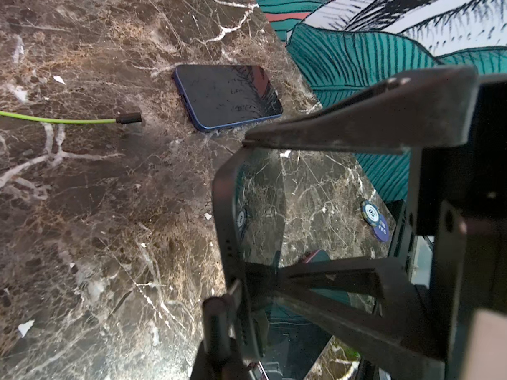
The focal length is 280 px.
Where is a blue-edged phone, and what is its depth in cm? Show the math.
Pixel: (229, 95)
Opposite edges: (222, 65), (233, 126)
Apparent span = sqrt((233 - 222)**2 + (126 - 65)**2) = 62 px
Real span ~ 7.5 cm
Depth = focal length * real span / apparent span = 280 * 7.5 / 62 = 33.9 cm
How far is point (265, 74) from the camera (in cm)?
38.1
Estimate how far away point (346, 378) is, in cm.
29.3
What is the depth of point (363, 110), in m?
0.092
